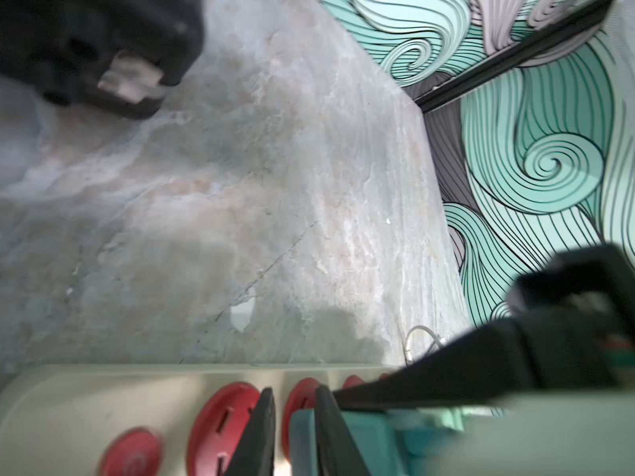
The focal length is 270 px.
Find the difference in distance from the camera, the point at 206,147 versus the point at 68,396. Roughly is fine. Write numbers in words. Nine centimetres.
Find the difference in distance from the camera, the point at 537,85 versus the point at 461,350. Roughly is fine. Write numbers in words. Forty-nine centimetres.
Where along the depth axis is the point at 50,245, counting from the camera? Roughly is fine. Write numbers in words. Nine centimetres.
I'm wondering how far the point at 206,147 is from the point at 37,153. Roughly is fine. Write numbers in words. Eight centimetres.
